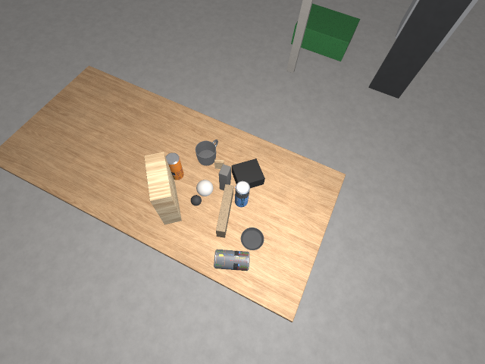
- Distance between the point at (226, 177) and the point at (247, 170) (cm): 13
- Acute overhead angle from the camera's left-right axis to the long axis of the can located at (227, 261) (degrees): 4
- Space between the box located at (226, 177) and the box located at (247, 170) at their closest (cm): 2
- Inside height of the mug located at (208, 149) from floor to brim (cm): 6
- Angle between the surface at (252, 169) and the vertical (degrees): 90
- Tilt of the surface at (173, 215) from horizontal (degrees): 90
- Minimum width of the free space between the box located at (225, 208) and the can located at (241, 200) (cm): 1
